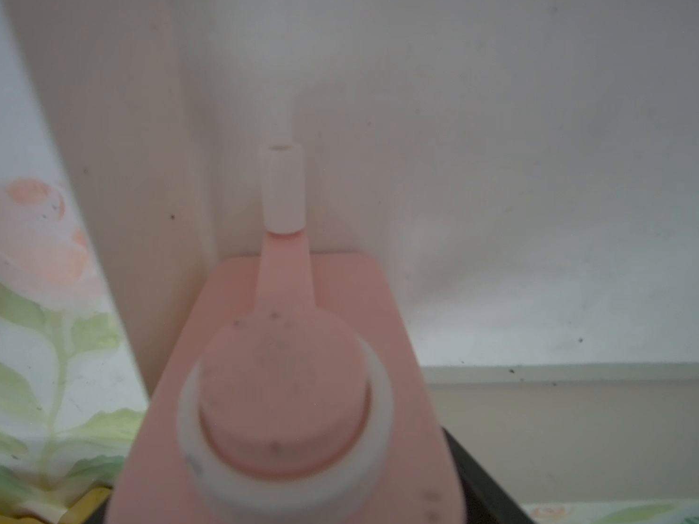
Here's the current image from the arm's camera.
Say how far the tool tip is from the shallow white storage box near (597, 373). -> About 5.5 in
